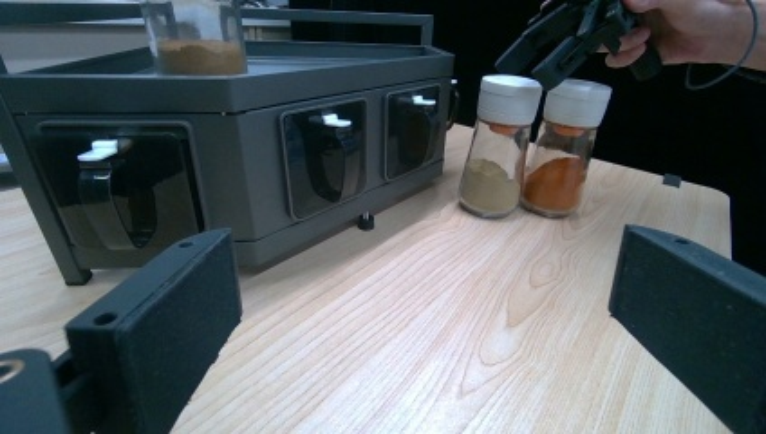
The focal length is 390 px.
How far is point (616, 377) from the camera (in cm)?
25.2
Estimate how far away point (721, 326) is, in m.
0.066
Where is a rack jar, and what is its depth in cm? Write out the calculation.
Position in the image: (194, 35)
Endpoints: (149, 37), (242, 37)
Size in pixels = 242 - 149 = 93 px
True size ~ 6.1 cm
Distance from the camera = focal length * true size / size in pixels = 390 * 6.1 / 93 = 25.6 cm
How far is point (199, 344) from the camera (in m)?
0.074
